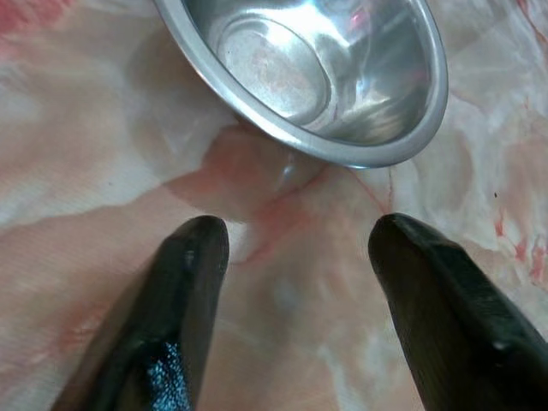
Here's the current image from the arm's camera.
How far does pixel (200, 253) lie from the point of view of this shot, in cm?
8.1

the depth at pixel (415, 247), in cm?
7.7

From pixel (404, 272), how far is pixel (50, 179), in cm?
10.1

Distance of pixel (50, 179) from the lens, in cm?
10.1

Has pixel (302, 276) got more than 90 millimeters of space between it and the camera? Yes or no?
Yes

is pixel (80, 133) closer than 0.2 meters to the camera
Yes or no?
Yes

